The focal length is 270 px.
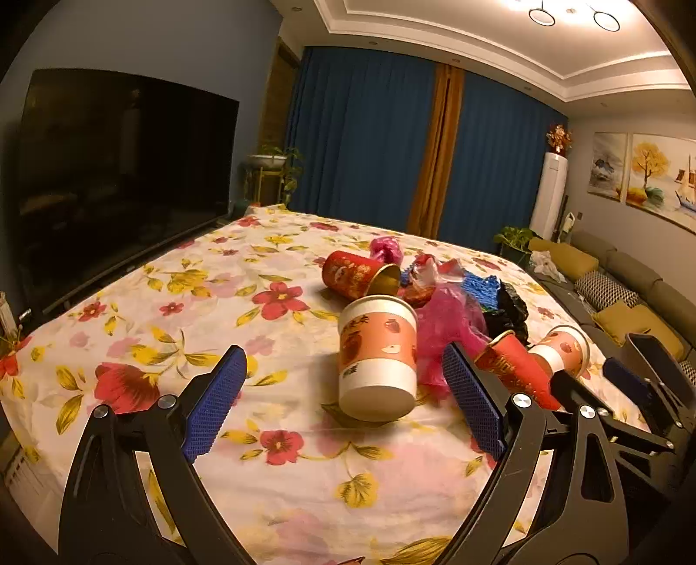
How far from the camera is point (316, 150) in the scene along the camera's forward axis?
2.992 meters

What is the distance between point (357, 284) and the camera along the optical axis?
0.309m

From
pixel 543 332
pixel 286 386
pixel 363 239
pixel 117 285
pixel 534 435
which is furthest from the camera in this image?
pixel 363 239

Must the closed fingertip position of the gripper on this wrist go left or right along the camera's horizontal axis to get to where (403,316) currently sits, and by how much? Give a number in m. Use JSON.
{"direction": "right", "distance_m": 0.047}

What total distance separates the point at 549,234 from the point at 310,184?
123.01 inches

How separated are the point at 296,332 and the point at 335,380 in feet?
0.244

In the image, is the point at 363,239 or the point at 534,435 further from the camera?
the point at 363,239

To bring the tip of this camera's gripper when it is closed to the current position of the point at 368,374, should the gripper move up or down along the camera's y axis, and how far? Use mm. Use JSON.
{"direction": "down", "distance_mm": 29}

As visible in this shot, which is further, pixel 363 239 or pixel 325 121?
pixel 325 121

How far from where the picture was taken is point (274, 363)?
224mm

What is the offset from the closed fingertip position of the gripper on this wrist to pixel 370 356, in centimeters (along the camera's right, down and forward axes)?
(1.7, 2.0, 4.5)

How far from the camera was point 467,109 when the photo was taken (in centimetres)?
253.3

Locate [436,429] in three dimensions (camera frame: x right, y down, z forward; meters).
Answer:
(0.073, 0.123, 0.179)

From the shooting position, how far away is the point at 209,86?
4.096 ft

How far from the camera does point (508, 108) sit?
240.3 cm

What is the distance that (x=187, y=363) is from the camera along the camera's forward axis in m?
0.199

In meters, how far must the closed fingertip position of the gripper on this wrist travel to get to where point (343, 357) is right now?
0.066

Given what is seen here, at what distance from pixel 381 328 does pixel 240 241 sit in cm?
39.4

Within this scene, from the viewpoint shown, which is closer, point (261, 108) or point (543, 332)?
point (543, 332)

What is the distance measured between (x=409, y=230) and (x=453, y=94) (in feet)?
6.158

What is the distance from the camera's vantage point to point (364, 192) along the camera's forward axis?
10.193ft

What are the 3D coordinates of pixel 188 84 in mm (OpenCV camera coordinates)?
(-931, -1142, 1047)

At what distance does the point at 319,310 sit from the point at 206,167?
58.31 inches

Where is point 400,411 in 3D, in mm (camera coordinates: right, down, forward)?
(40, 99, 174)

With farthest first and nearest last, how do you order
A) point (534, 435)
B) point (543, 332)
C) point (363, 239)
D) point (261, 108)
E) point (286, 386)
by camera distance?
point (261, 108), point (363, 239), point (543, 332), point (286, 386), point (534, 435)

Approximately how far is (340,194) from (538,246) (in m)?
2.404

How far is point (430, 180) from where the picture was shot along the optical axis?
2940 millimetres
